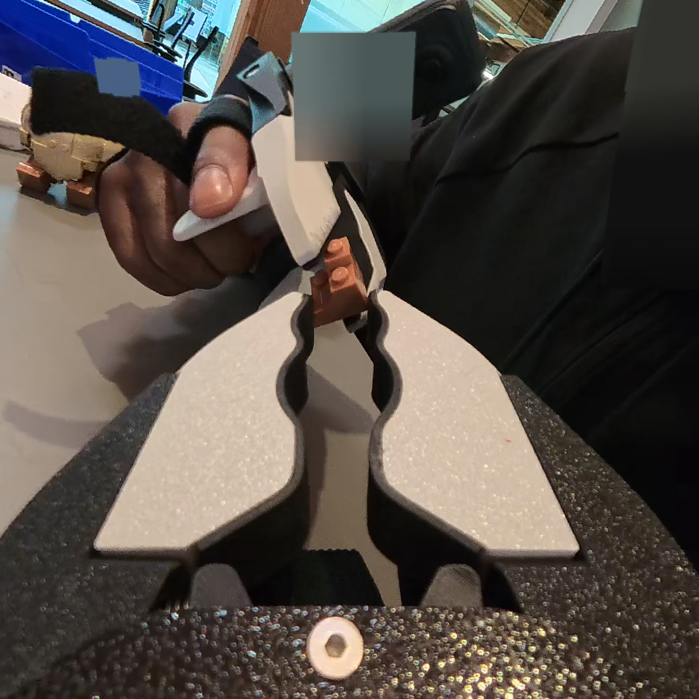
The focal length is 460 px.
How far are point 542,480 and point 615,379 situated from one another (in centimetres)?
18.3

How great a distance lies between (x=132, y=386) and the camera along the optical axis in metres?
0.235

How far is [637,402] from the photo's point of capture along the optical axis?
0.703 ft

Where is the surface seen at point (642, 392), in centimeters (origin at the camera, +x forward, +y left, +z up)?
(21.2, -13.4, -1.9)

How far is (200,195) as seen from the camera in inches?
5.69

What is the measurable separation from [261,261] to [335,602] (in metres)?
0.152

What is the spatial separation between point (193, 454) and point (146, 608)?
0.024 m

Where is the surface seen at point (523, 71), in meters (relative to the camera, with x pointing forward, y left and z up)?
(0.333, -0.128, 0.206)

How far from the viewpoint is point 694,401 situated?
0.201 meters

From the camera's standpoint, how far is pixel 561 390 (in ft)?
0.796

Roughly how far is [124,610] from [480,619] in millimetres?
42

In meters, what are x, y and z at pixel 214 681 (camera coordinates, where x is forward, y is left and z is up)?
(0.047, 0.014, -0.033)

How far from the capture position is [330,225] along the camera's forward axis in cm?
13.6

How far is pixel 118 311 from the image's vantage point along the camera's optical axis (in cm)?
28.1

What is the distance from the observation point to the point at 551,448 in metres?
0.079

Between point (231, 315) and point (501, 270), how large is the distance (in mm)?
193

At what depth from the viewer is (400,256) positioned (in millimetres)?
375
